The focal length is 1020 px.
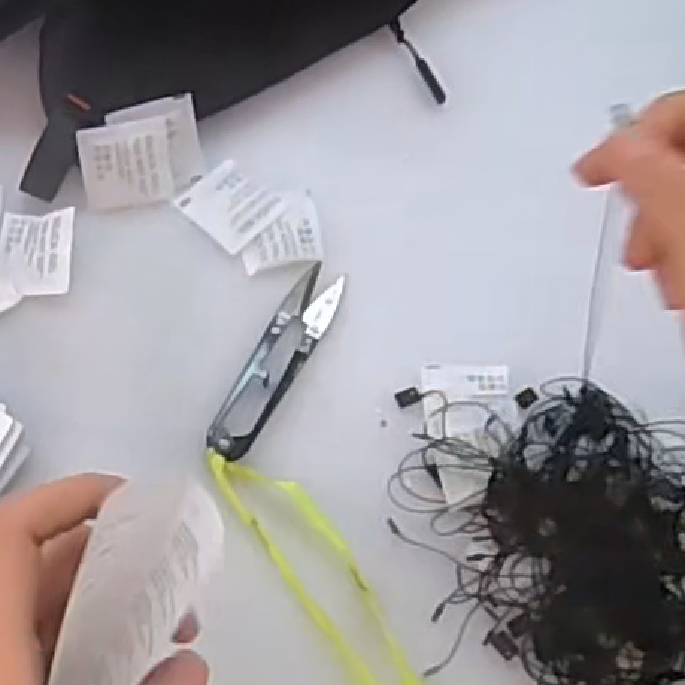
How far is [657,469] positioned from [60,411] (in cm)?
24.9

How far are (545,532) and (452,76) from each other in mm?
229

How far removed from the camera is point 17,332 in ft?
1.446

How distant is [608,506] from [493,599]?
2.37 inches

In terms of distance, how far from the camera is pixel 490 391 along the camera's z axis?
0.458 m

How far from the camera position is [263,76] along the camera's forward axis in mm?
491

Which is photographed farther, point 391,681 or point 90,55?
point 90,55

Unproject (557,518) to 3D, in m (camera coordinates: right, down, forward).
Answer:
(0.088, 0.072, 0.436)

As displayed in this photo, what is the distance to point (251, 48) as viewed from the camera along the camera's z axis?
0.480 metres

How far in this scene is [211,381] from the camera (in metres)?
0.438

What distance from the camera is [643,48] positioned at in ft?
1.741

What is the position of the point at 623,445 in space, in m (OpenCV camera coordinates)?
(0.116, 0.042, 0.441)

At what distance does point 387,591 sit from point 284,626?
46 millimetres

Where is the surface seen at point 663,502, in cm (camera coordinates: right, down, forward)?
(13.0, 6.5, 43.6)

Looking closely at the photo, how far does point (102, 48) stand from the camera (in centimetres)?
45.5

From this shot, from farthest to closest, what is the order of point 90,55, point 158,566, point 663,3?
point 663,3, point 90,55, point 158,566

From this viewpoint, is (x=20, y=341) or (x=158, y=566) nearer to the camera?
(x=158, y=566)

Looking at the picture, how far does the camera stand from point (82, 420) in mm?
426

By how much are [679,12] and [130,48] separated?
28.5 cm

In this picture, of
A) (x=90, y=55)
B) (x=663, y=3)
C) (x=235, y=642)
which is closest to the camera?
(x=235, y=642)

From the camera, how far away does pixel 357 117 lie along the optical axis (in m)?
0.505

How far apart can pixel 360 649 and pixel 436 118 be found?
0.256m
